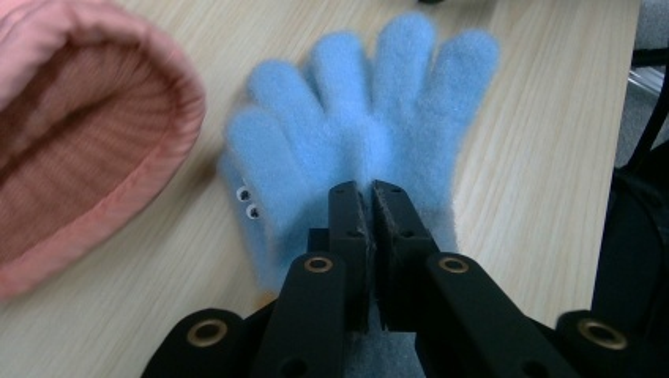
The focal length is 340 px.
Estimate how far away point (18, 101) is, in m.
0.072
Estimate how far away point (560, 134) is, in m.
0.158
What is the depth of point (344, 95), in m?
0.126
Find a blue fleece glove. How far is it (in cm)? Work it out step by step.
Pixel: (343, 123)
Endpoints: (226, 179), (469, 123)
Size in the image = sqrt((469 - 226)**2 + (179 - 123)**2) = 249 px
Physical size ~ 8.7 cm
Depth = focal length * physical size / size in the image = 340 * 8.7 / 249 = 11.9 cm
